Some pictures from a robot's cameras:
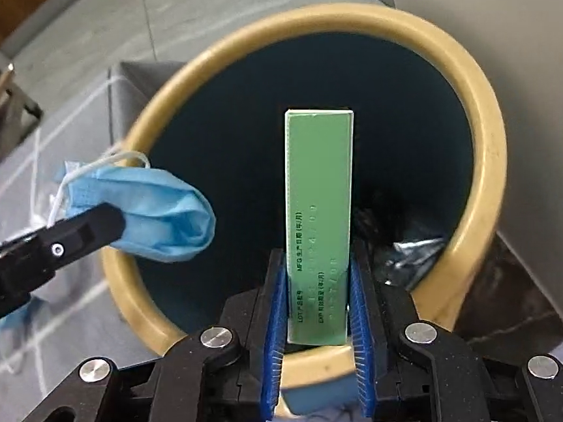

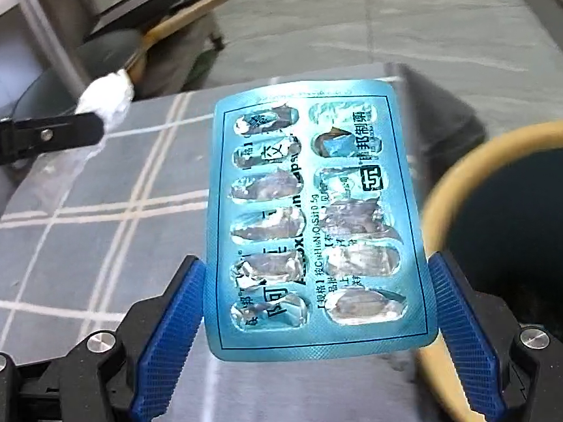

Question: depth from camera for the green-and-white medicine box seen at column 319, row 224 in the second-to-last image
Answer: 4.3 in

